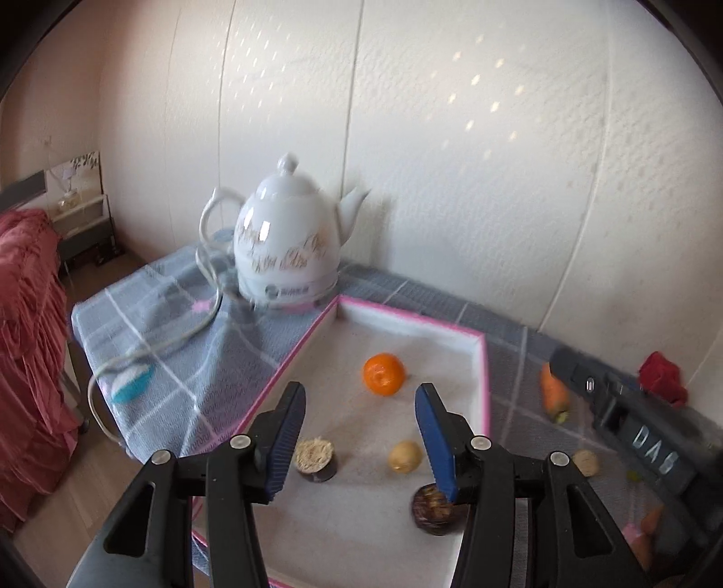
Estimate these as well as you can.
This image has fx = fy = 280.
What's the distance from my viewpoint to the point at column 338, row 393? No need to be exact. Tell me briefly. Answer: About 26 centimeters.
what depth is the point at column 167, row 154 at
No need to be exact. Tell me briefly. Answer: 68 centimeters, roughly.
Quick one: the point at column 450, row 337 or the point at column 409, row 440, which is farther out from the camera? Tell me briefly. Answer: Looks like the point at column 450, row 337.
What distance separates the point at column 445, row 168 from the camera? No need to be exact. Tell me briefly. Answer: 35 centimeters.
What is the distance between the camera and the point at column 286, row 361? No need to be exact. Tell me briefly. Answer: I'd estimate 25 centimeters.
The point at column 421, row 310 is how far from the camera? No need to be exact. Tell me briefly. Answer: That's 39 centimeters.
